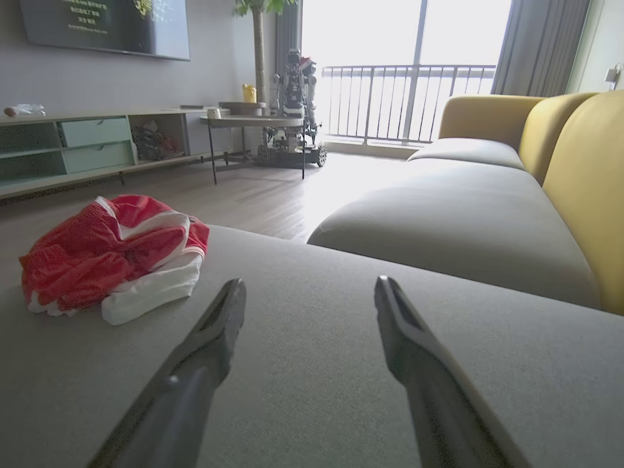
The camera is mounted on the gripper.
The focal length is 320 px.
How far does the camera sit from the TV cabinet @ 38,149? [meters]
Answer: 1.7 meters.
Answer this for the image: the point at 9,151 closer to the camera than the garment @ 115,260? Yes or no?
Answer: No.
What's the as-the-crow-flies distance from the garment @ 115,260 to the TV cabinet @ 38,149? [meters]
Answer: 2.0 meters.
In this image, is the point at 30,264 over 0.14 meters away from the camera? Yes or no?
Answer: Yes.
Does the point at 611,52 or the point at 533,173 sit farther from the camera?
Answer: The point at 611,52.
I'm trying to figure out if the point at 619,280 or the point at 39,48 is closer to the camera. Which?
Answer: The point at 619,280.
How much distance separates the camera from the point at 159,162? [meters]
Answer: 2.5 meters.
Estimate the true distance between the point at 9,151 and the point at 39,48. [meters]
Answer: 0.8 meters.
